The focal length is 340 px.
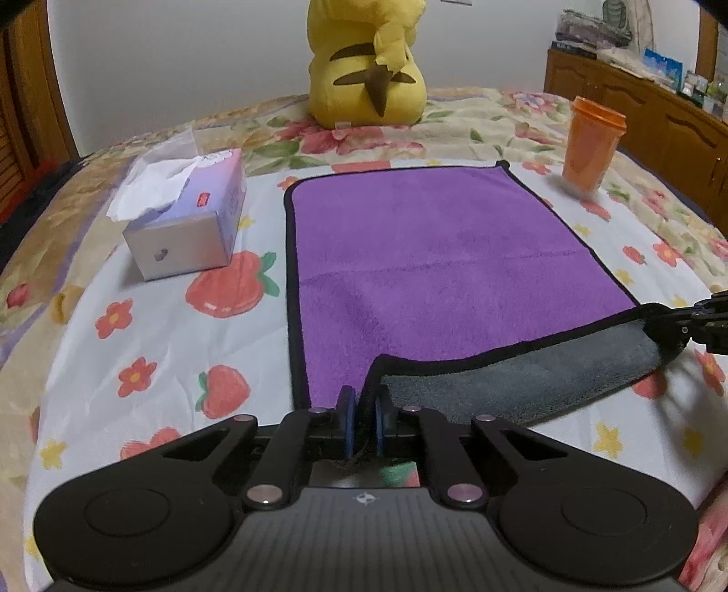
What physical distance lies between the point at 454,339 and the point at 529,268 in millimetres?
110

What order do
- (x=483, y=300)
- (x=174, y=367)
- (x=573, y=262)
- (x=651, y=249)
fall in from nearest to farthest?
(x=174, y=367)
(x=483, y=300)
(x=573, y=262)
(x=651, y=249)

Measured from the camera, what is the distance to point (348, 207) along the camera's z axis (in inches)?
12.67

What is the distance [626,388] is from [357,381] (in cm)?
18.9

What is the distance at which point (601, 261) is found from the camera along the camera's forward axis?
0.924ft

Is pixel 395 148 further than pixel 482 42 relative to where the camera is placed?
No

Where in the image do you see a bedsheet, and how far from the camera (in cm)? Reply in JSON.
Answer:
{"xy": [137, 328], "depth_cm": 22.2}

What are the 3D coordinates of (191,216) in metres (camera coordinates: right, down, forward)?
(-0.138, -0.077, 0.230)

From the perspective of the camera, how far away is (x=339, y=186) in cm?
35.5

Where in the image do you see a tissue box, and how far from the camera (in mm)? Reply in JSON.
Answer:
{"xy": [191, 223], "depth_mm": 233}

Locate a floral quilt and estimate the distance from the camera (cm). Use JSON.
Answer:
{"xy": [492, 119], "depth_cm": 65.0}

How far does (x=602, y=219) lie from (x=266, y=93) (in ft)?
4.862

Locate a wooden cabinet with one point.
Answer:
[637,109]

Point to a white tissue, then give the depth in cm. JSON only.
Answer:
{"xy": [150, 191], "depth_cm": 23.7}

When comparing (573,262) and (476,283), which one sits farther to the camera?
(573,262)

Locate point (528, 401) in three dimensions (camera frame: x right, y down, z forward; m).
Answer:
(0.089, 0.048, 0.170)

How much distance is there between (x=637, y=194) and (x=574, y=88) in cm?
130.0

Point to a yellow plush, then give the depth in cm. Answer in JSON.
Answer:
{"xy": [369, 68], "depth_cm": 46.6}

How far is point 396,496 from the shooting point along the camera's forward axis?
0.060m

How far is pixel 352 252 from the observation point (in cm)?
27.2

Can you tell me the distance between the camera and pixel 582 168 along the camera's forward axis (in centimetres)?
34.7

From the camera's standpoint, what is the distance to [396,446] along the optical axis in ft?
0.320

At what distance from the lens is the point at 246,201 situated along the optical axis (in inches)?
13.71
